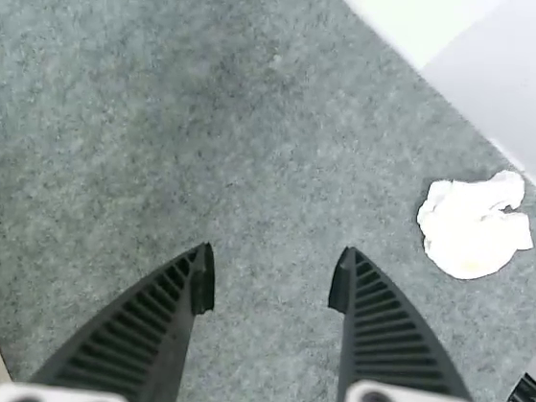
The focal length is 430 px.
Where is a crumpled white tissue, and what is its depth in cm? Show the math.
Location: (474, 224)
Opposite edges: (423, 234), (528, 218)
Apparent size = sqrt((528 - 423)^2 + (234 - 218)^2) = 106 px
Actual size: about 7.4 cm
Distance from the camera = focal length * actual size / apparent size = 430 * 7.4 / 106 = 30.0 cm
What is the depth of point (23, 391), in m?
0.073
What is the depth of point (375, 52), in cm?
32.1
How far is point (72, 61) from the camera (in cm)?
28.6
